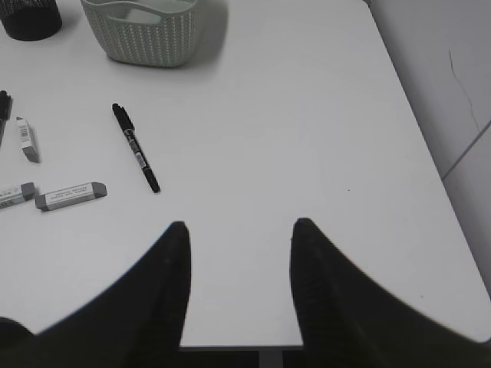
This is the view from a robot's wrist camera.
If the eraser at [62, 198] slid a bit rightward in the camera's view, would the room between it and the gripper become smaller or larger?
[a] smaller [b] larger
Answer: a
To make more packing room between the gripper and the eraser, which direction should the eraser be pushed, as seen from the camera, right or left?
[a] left [b] right
Answer: a
